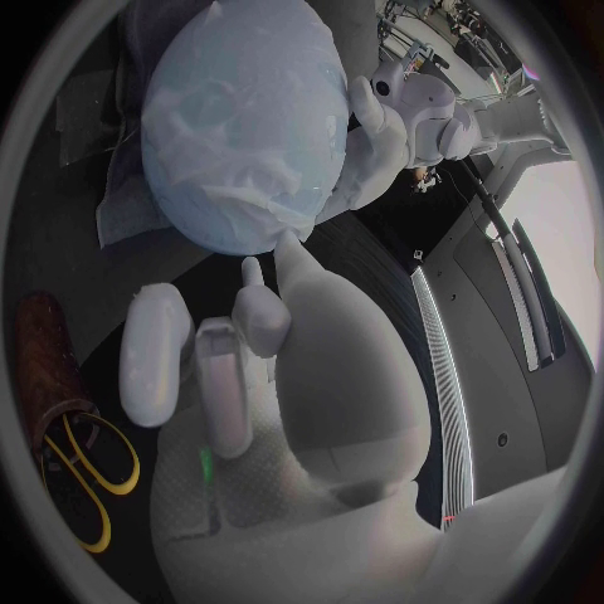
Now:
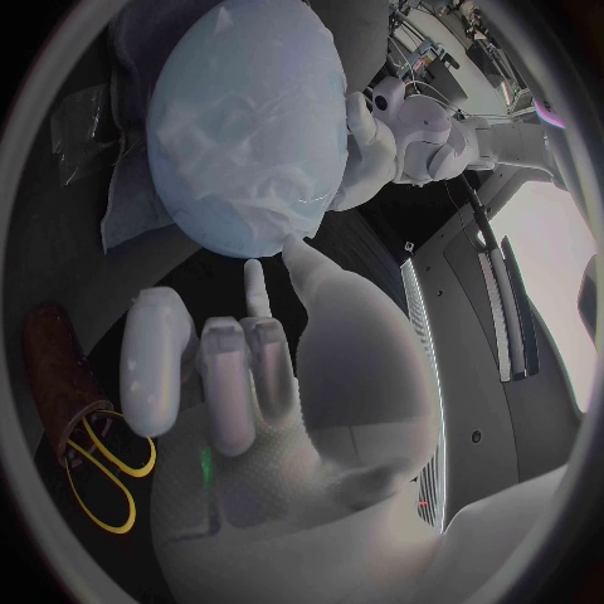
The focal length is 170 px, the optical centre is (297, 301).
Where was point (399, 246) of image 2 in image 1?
[408, 255]
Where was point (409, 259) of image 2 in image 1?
[419, 267]
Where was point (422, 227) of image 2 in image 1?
[429, 233]
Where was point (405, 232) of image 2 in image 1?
[413, 240]
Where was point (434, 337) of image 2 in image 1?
[452, 344]
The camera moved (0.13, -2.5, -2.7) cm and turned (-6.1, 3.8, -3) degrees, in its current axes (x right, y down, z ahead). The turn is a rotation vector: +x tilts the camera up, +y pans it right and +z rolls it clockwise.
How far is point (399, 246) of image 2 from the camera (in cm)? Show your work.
Same point in image 1: (408, 255)
Lens distortion: too large to triangulate
Depth by eye ≈ 229.0 cm
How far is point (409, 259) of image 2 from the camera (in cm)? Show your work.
Same point in image 1: (419, 267)
Lens distortion: too large to triangulate
Depth by eye ≈ 229.0 cm
